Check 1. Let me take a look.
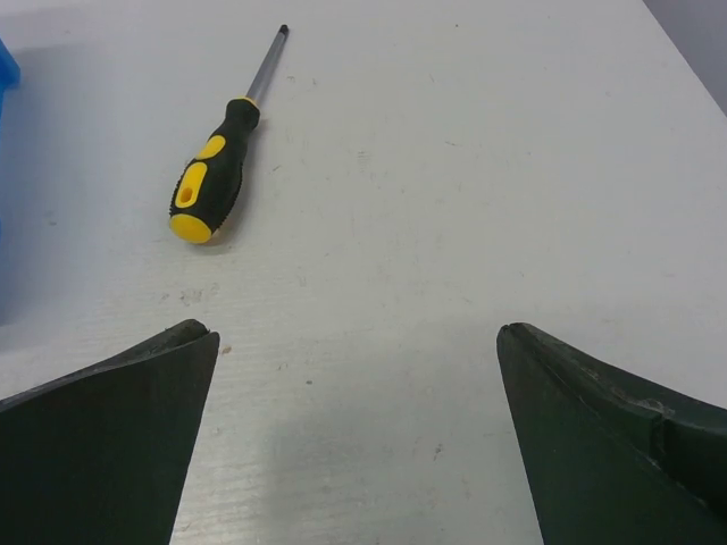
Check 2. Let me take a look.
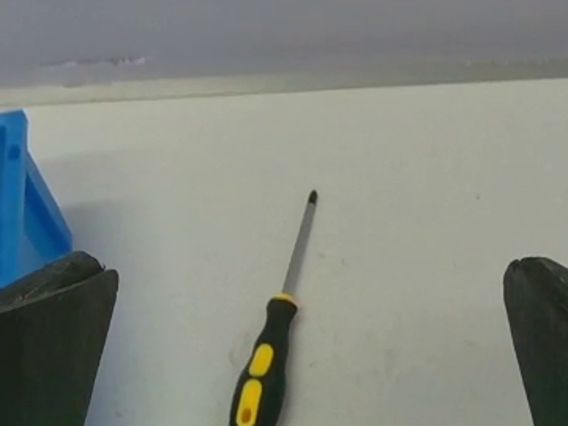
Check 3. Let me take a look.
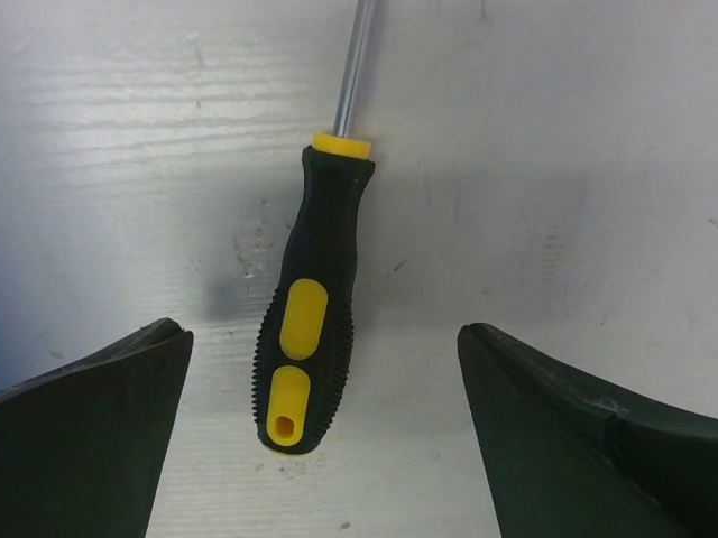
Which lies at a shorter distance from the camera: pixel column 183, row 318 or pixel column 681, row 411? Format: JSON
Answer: {"value": "pixel column 681, row 411"}
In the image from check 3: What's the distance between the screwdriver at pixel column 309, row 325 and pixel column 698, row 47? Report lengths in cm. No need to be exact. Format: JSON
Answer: {"value_cm": 14}
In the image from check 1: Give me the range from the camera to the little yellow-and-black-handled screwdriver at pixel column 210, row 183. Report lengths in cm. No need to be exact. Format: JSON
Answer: {"value_cm": 25}
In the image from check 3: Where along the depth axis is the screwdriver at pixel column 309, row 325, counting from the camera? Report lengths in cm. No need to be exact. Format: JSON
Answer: {"value_cm": 14}
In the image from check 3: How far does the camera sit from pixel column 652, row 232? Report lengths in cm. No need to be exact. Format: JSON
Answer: {"value_cm": 17}
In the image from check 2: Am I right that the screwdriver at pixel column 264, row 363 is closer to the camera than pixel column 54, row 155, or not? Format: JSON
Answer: {"value": true}
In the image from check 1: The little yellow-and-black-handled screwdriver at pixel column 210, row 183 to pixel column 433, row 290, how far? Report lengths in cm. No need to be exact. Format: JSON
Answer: {"value_cm": 12}
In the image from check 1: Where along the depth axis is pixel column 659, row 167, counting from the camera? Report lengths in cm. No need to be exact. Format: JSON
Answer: {"value_cm": 29}
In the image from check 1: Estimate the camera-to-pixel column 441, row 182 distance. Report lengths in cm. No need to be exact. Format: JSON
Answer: {"value_cm": 28}
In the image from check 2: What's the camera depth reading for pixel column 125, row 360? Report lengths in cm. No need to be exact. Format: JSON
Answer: {"value_cm": 46}
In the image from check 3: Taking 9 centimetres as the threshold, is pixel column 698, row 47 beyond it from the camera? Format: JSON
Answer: {"value": true}
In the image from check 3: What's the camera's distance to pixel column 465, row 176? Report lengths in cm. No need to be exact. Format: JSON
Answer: {"value_cm": 16}
